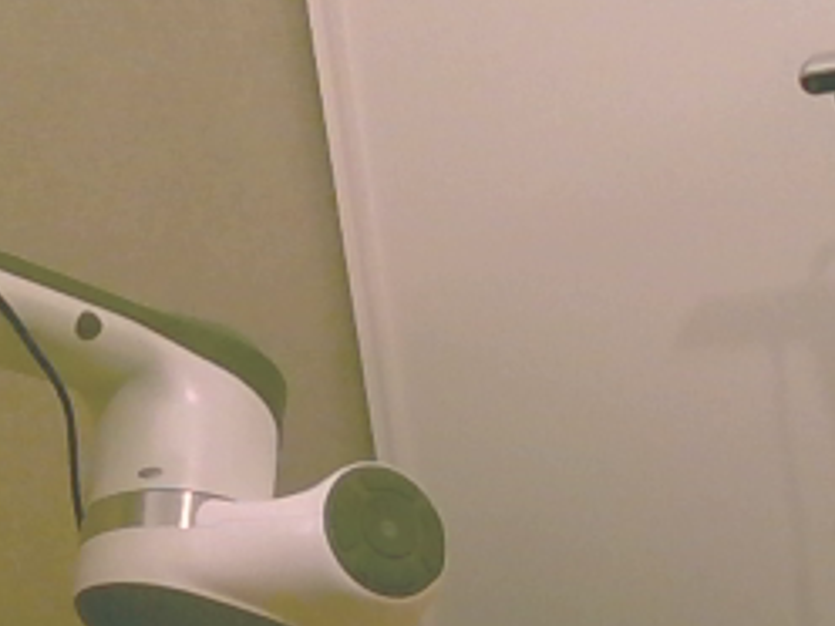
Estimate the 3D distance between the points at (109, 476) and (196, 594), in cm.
7.8
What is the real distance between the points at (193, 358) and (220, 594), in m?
0.12
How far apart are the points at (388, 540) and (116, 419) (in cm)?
15.3
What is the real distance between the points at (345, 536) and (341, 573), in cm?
1.7
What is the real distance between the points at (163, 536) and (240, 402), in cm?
8.7
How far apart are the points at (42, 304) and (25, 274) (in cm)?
1.5
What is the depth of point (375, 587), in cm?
62.1
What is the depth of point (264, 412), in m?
0.68
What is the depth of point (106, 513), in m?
0.63
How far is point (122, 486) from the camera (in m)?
0.64
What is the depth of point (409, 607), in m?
0.64
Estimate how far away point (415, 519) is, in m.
0.65
